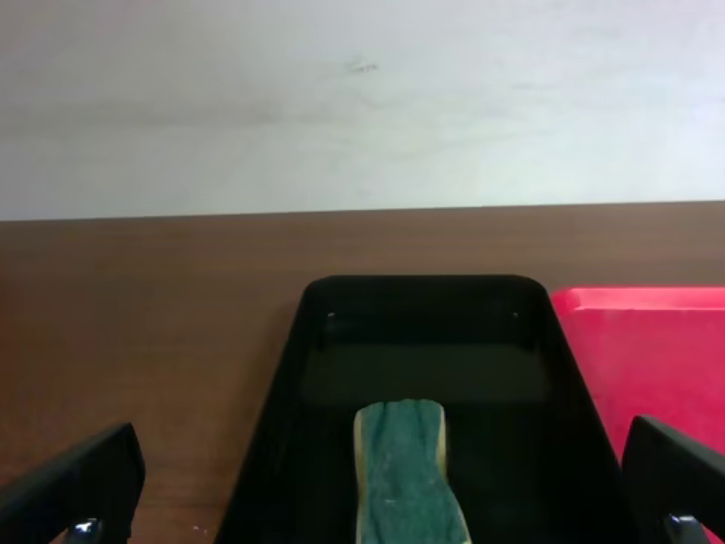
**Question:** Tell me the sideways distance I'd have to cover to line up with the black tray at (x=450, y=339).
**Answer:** For the black tray at (x=450, y=339): 2.0 inches right.

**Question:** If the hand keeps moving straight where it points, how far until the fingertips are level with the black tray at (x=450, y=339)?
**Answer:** It's 10.1 inches.

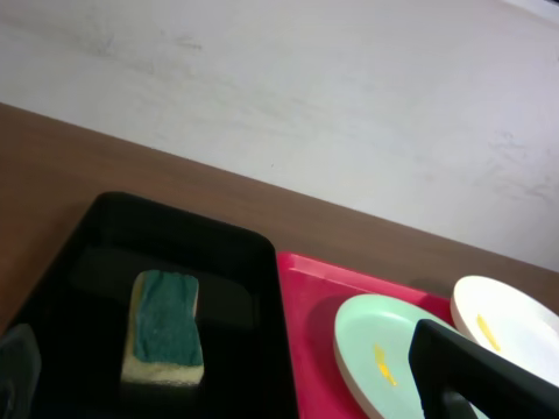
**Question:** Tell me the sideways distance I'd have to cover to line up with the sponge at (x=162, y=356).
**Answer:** For the sponge at (x=162, y=356): 1.7 inches left.

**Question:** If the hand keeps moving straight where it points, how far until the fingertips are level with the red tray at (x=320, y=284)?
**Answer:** It's 11.2 inches.

